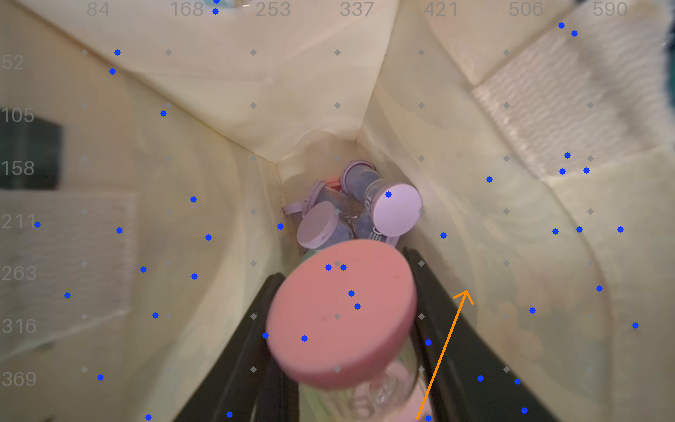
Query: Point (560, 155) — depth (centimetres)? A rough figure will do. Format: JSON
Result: {"estimate_cm": 8}
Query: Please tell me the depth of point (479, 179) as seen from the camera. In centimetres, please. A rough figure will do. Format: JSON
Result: {"estimate_cm": 11}
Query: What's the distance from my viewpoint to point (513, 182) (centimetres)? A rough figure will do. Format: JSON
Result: {"estimate_cm": 10}
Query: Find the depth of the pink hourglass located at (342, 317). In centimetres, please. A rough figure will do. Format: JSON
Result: {"estimate_cm": 7}
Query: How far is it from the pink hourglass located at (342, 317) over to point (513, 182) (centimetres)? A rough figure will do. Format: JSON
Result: {"estimate_cm": 9}
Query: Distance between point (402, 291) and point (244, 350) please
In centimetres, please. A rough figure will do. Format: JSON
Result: {"estimate_cm": 5}
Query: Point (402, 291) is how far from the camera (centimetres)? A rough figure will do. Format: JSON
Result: {"estimate_cm": 8}
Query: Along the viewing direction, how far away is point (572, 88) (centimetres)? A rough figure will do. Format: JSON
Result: {"estimate_cm": 7}
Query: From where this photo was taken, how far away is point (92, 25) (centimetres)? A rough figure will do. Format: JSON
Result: {"estimate_cm": 7}
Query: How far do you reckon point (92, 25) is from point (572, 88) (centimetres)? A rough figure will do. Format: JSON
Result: {"estimate_cm": 14}
